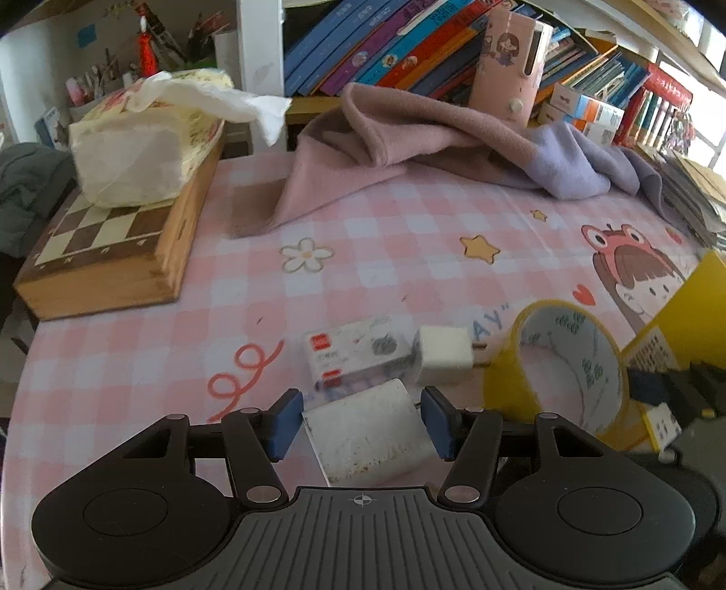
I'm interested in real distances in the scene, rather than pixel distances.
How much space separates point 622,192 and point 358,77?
1.405 ft

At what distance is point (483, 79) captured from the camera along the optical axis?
0.329 meters

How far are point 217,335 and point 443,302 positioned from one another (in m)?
0.149

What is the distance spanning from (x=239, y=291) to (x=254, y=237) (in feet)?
0.182

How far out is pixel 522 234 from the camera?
0.930 ft

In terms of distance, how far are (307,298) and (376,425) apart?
11.0 centimetres

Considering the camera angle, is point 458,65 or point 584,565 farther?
point 458,65

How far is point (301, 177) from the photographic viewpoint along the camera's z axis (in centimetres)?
25.1

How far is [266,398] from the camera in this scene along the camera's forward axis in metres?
0.175

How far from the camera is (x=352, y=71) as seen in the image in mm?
350

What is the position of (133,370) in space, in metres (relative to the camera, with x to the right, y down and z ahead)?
(-0.145, 0.035, 0.175)

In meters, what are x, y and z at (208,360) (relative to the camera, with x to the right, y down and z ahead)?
(-0.093, 0.028, 0.186)

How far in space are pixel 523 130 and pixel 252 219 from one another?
0.953 ft

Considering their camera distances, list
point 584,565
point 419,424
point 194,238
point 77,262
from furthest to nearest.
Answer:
point 194,238, point 77,262, point 419,424, point 584,565

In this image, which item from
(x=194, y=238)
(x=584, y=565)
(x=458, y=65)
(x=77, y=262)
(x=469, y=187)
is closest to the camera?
(x=584, y=565)

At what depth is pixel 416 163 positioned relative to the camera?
0.342m

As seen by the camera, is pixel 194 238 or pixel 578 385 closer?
pixel 578 385

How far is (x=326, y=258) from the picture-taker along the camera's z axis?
0.243 metres

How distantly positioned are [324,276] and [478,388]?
0.412ft

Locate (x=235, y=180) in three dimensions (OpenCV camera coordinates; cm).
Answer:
(-12.9, -13.3, 30.2)

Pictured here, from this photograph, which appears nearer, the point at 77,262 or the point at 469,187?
the point at 77,262

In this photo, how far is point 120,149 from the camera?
0.510 ft

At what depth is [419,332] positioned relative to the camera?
0.594 feet
